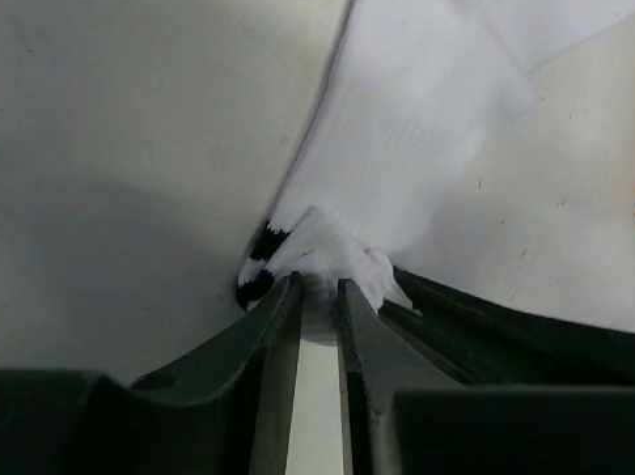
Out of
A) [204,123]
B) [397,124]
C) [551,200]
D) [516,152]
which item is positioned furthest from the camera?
[551,200]

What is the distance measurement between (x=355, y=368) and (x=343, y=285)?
2.07 inches

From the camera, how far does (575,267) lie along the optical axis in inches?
13.47

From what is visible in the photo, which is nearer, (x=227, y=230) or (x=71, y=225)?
(x=71, y=225)

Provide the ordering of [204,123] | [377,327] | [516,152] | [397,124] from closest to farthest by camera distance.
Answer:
[377,327] → [204,123] → [397,124] → [516,152]

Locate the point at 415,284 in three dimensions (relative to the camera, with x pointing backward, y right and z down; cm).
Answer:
(-17.6, 3.4, 1.6)

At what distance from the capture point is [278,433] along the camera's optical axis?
0.352 ft

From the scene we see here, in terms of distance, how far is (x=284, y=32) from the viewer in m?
0.131

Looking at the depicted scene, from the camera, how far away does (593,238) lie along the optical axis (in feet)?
1.136

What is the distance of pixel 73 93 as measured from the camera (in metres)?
0.105

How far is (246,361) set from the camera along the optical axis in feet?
0.281

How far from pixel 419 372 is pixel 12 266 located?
8.7 cm

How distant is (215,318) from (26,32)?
0.087 m

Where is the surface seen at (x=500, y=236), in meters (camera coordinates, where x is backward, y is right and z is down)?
(-0.252, 0.091, -0.001)

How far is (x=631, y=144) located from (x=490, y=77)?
20.5 centimetres

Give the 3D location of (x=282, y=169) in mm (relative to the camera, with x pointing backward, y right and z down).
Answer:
(-147, -10, -20)

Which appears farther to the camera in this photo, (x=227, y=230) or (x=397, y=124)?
(x=397, y=124)

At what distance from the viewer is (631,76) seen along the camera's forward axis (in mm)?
292

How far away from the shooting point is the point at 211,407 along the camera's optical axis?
0.174ft

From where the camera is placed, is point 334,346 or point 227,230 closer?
point 227,230

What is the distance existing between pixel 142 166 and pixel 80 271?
0.028 metres

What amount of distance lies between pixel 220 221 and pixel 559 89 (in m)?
0.186

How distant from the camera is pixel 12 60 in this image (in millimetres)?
96
